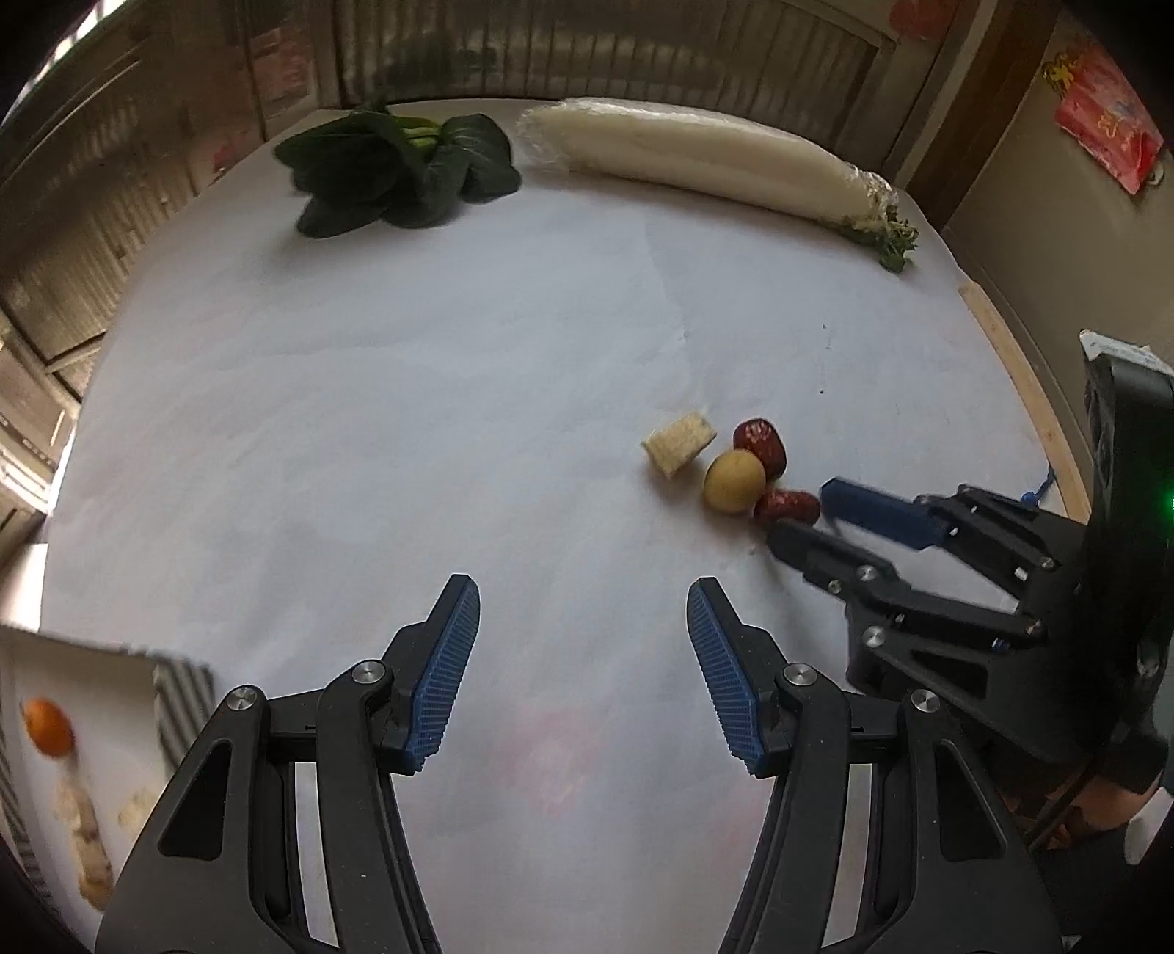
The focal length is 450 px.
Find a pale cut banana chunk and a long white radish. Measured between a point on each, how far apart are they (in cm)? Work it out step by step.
Pale cut banana chunk: at (674, 445), depth: about 16.7 cm
Long white radish: at (698, 150), depth: about 24.8 cm
Offset in the image plane: about 22.2 cm
Depth offset = 24.8 - 16.7 = 8.1 cm
Straight-line distance = sqrt(offset in the image plane^2 + depth offset^2) = sqrt(22.2^2 + 8.1^2) = 23.6 cm
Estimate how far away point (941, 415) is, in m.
0.226
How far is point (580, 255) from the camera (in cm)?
23.7
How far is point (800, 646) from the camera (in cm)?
15.8
